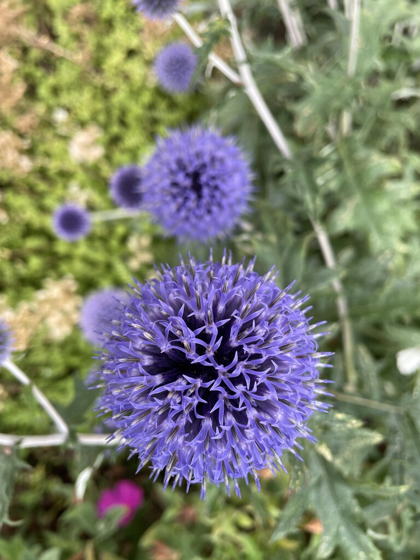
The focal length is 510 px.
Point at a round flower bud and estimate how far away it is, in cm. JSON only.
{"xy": [197, 184], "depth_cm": 15.9}
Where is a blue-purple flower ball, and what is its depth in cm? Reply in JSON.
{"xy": [211, 373], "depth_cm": 11.1}
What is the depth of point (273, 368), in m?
0.111
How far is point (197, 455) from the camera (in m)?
0.106
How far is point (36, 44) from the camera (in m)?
0.232
